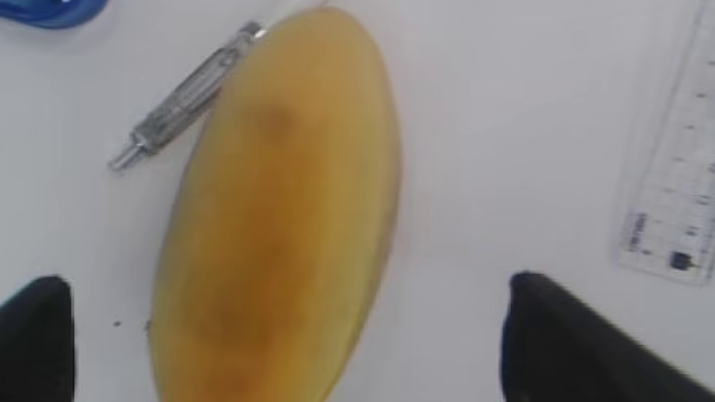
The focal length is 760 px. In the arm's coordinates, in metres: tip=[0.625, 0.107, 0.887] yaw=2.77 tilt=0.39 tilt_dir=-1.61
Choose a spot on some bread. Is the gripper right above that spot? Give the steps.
Bread: pixel (273, 232)
Going straight down, the gripper lands at: (317, 260)
Offset right in the image ≈ -0.010 m
Offset up in the image ≈ 0.007 m
Image right, in the arm's axes = (cos(yaw), sin(yaw)) = (cos(2.77), sin(2.77)) = (-0.932, 0.363)
Image up, in the arm's axes = (-sin(yaw), cos(yaw)) = (-0.363, -0.932)
Move = offset right × image right + offset up × image up = -0.010 × (-0.932, 0.363) + 0.007 × (-0.363, -0.932) = (0.007, -0.010) m
Target = tip + move = (0.625, 0.107) + (0.007, -0.010) = (0.632, 0.097) m
Length of the move = √(0.007² + (-0.010)²) = 0.012 m
Lined up (within 0.02 m)? 0.012 < 0.02, so yes
